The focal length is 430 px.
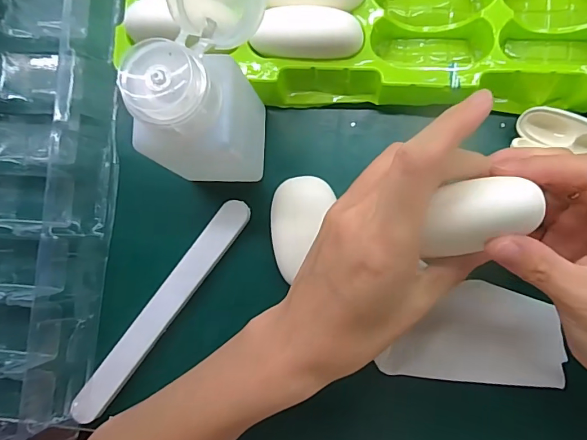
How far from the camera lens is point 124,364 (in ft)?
0.935

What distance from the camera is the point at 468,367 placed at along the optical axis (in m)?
0.260

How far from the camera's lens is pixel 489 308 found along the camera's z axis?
252 millimetres

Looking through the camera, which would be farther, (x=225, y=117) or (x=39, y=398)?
(x=39, y=398)

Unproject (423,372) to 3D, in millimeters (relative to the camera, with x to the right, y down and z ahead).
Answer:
(82, 96, 264)

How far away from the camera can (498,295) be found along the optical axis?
0.819 ft

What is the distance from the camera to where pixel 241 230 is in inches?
11.28

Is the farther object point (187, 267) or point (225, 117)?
point (187, 267)

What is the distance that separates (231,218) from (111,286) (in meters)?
0.090

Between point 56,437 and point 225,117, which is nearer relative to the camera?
point 225,117

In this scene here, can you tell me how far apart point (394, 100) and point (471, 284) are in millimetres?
123

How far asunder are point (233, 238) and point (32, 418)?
15.5cm

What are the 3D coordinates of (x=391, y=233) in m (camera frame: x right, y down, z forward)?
(0.038, 0.005, 0.163)

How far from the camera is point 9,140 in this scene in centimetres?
33.3

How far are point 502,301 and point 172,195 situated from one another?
8.70 inches

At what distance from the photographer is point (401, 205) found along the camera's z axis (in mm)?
160

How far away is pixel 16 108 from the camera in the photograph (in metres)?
0.335

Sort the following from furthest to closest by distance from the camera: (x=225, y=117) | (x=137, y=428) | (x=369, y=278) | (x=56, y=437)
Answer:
(x=56, y=437) > (x=137, y=428) > (x=225, y=117) > (x=369, y=278)

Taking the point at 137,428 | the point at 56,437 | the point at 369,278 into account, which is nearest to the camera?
the point at 369,278

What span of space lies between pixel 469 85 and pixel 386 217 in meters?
0.131

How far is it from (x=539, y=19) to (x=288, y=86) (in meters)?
0.167

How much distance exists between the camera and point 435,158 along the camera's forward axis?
155mm

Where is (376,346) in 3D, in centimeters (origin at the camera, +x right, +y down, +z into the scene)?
(3.8, 5.7, 19.2)
